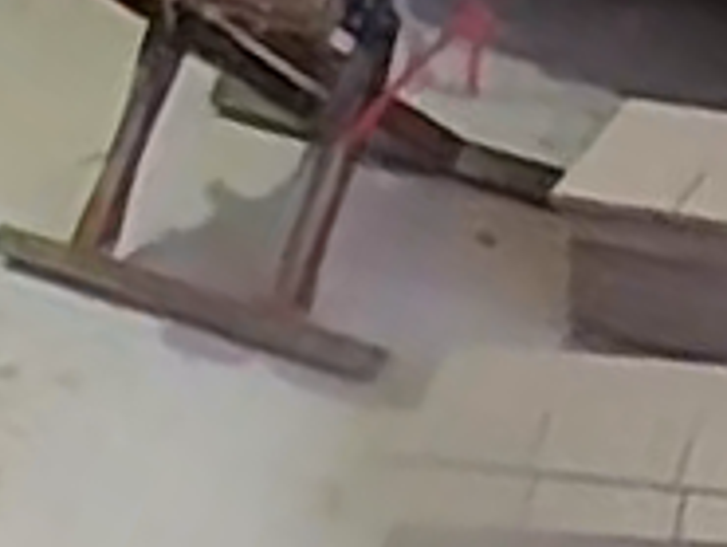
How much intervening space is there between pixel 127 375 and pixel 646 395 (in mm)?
384

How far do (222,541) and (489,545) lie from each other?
0.177 metres

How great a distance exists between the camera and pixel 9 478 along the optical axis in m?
1.488

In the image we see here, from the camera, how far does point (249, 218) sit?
5.672 feet

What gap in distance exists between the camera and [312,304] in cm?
153.8

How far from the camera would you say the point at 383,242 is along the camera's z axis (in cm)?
166.4

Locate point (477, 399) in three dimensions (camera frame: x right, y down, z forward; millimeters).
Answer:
(69, 77, 1399)

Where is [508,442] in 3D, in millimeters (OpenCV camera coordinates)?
(86, 100, 1354)

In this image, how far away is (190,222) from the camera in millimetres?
1705

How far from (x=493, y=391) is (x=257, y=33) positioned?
29.5 centimetres

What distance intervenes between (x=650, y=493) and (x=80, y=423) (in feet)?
1.372

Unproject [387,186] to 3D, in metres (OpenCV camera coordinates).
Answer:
(0.018, -0.064, 1.722)

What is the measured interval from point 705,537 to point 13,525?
0.441 metres

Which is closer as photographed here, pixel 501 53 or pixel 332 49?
pixel 332 49

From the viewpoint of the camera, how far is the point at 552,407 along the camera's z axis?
1.365 metres

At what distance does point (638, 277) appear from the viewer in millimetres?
1449

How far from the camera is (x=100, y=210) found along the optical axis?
1.644m

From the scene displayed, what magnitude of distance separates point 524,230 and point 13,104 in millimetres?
484

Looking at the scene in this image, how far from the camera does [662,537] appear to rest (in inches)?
50.77
